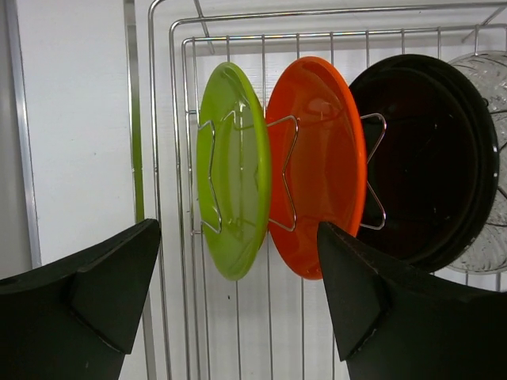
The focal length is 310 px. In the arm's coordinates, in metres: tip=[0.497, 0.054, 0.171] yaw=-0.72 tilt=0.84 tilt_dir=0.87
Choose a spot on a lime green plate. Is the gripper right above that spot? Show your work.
Lime green plate: pixel (233, 170)
Going straight down, the gripper lands at: (240, 218)
Error right in the picture ≈ -0.005 m
Error up in the picture ≈ 0.029 m
Picture right, in the arm's axes = (cos(yaw), sin(yaw)) = (cos(-0.72), sin(-0.72)) = (0.752, -0.659)
Picture up, in the arm's axes = (-sin(yaw), cos(yaw)) = (0.659, 0.752)
Move = error right × picture right + error up × picture up = -0.005 × (0.752, -0.659) + 0.029 × (0.659, 0.752) = (0.015, 0.025) m
Goal = tip + move = (0.497, 0.054) + (0.015, 0.025) = (0.512, 0.079) m
Distance to move = √(0.015² + 0.025²) = 0.029 m
Lined up (within 0.02 m)? 0.029 ≥ 0.02, so no
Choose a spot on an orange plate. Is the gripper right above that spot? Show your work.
Orange plate: pixel (317, 166)
Going straight down, the gripper lands at: (240, 218)
Error right in the picture ≈ 0.048 m
Error up in the picture ≈ 0.032 m
Picture right, in the arm's axes = (cos(yaw), sin(yaw)) = (cos(-0.72), sin(-0.72)) = (0.752, -0.659)
Picture up, in the arm's axes = (-sin(yaw), cos(yaw)) = (0.659, 0.752)
Move = error right × picture right + error up × picture up = 0.048 × (0.752, -0.659) + 0.032 × (0.659, 0.752) = (0.057, -0.008) m
Goal = tip + move = (0.497, 0.054) + (0.057, -0.008) = (0.554, 0.046) m
Distance to move = √(0.057² + (-0.008)²) = 0.058 m
Lined up (within 0.02 m)? 0.058 ≥ 0.02, so no
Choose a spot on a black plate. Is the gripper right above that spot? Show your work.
Black plate: pixel (428, 158)
Going straight down, the gripper lands at: (240, 218)
Error right in the picture ≈ 0.115 m
Error up in the picture ≈ 0.036 m
Picture right, in the arm's axes = (cos(yaw), sin(yaw)) = (cos(-0.72), sin(-0.72)) = (0.752, -0.659)
Picture up, in the arm's axes = (-sin(yaw), cos(yaw)) = (0.659, 0.752)
Move = error right × picture right + error up × picture up = 0.115 × (0.752, -0.659) + 0.036 × (0.659, 0.752) = (0.110, -0.049) m
Goal = tip + move = (0.497, 0.054) + (0.110, -0.049) = (0.607, 0.005) m
Distance to move = √(0.110² + (-0.049)²) = 0.120 m
Lined up (within 0.02 m)? 0.120 ≥ 0.02, so no
